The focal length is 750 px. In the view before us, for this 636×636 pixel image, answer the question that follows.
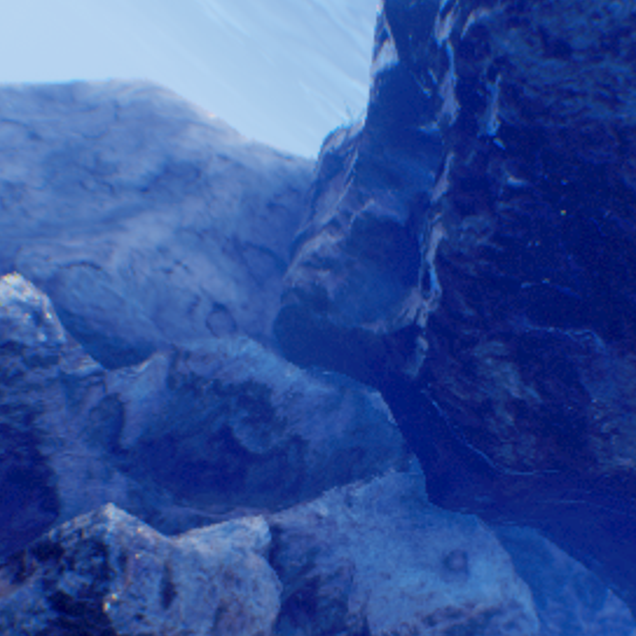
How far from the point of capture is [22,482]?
16.7 feet

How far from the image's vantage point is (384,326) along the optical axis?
6233 mm

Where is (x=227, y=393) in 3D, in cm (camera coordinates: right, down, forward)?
(-71, 65, 610)

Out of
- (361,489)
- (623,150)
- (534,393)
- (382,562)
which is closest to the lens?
(623,150)

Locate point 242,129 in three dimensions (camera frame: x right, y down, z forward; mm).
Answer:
(-5861, -14445, 65252)

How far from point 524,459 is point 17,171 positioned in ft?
17.9

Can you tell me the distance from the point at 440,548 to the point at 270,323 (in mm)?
2915

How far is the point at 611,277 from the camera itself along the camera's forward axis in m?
4.80

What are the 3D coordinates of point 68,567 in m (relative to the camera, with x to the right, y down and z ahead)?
(-1.20, 1.22, 3.56)

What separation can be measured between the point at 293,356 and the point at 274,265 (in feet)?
3.85

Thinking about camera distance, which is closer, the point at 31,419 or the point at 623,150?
the point at 623,150

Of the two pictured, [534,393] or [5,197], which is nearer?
[534,393]

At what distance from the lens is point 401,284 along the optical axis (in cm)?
700

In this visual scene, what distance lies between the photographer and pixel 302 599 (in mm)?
5083

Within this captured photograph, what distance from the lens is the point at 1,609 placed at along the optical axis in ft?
11.4

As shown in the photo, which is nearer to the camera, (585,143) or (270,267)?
(585,143)

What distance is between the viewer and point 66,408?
5313mm

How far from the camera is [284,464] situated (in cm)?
620

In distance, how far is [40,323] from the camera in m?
5.25

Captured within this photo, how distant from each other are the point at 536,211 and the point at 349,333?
2133 millimetres

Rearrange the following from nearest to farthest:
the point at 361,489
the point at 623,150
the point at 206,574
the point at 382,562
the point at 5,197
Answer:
the point at 206,574 → the point at 623,150 → the point at 382,562 → the point at 361,489 → the point at 5,197

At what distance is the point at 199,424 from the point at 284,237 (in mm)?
2545

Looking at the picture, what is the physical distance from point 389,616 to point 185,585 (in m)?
2.03
